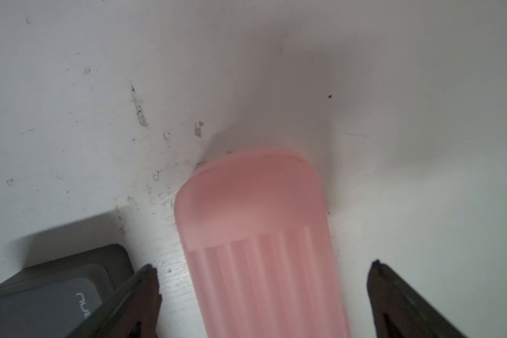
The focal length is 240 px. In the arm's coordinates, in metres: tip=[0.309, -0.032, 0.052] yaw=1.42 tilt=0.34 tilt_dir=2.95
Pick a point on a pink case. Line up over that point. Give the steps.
Pink case: at (251, 212)
Where the gripper would land: (262, 243)
Error right in the picture ≈ -0.005 m
Error up in the picture ≈ 0.015 m
Picture right, in the arm's axes = (cos(yaw), sin(yaw)) = (cos(1.42), sin(1.42)) = (0.150, 0.989)
Picture up, in the arm's axes = (-sin(yaw), cos(yaw)) = (-0.989, 0.150)
Move = error right × picture right + error up × picture up = -0.005 × (0.150, 0.989) + 0.015 × (-0.989, 0.150) = (-0.016, -0.003) m
Goal = tip + move = (0.309, -0.032) + (-0.016, -0.003) = (0.293, -0.035) m
Length of the move = √((-0.016)² + (-0.003)²) = 0.016 m
Lined up already (within 0.02 m)? 0.016 < 0.02, so yes
